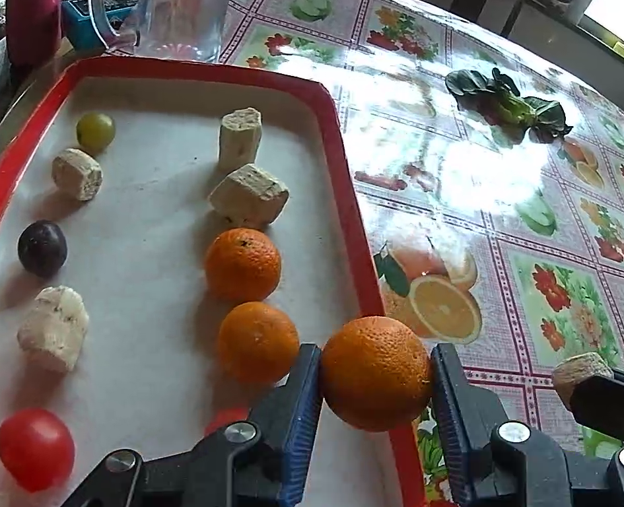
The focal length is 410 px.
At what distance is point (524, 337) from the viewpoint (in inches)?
8.87

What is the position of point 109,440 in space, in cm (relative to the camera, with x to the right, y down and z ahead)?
(-8.5, 7.5, 13.9)

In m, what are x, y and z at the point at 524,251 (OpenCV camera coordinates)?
(0.162, -0.001, 0.282)

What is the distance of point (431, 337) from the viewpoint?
0.693 ft

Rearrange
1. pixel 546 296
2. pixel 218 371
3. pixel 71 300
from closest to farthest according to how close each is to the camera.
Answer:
pixel 71 300
pixel 218 371
pixel 546 296

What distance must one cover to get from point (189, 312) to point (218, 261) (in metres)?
0.03

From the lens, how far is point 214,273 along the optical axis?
182mm

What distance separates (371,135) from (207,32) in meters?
0.17

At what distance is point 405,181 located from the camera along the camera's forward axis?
296 mm

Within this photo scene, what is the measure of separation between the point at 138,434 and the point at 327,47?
40.5cm

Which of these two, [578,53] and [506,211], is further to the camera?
[578,53]

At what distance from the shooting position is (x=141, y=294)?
0.609 feet

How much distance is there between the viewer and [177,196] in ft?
0.76

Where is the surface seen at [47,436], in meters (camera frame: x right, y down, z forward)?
(-0.099, 0.065, 0.114)

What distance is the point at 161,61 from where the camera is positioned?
0.892ft

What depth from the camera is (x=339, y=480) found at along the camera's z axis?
0.15 metres

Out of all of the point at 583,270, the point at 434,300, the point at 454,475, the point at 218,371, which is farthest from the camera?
the point at 583,270

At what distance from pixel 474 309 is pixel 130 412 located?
19.6cm

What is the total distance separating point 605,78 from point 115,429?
6.687ft

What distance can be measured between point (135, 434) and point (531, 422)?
0.20 meters

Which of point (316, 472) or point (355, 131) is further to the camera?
point (355, 131)

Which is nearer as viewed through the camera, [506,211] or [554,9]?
[506,211]

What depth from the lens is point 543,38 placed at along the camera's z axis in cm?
132.2
